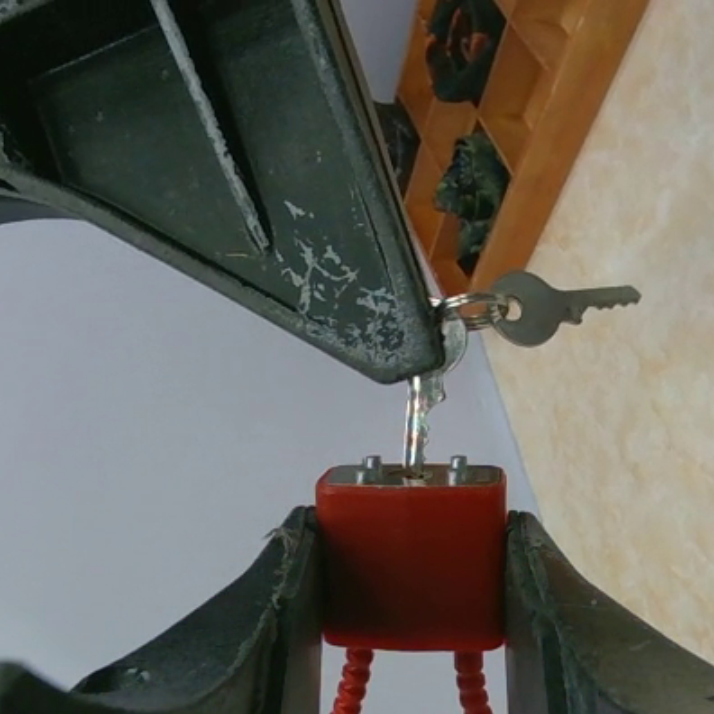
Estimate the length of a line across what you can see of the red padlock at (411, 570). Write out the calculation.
True size ≈ 3.0 cm
Opposite edges: (411, 473), (411, 649)
Size in pixels = 649 − 473 = 176 px
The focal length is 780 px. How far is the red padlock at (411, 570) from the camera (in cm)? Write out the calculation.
Distance from the camera = focal length × true size / size in pixels = 780 × 3.0 / 176 = 13.3 cm
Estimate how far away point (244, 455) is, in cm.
72.2
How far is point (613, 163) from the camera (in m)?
0.587
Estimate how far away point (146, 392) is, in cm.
71.9
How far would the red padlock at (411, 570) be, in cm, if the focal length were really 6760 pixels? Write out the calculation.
Distance from the camera = focal length × true size / size in pixels = 6760 × 3.0 / 176 = 115.2 cm
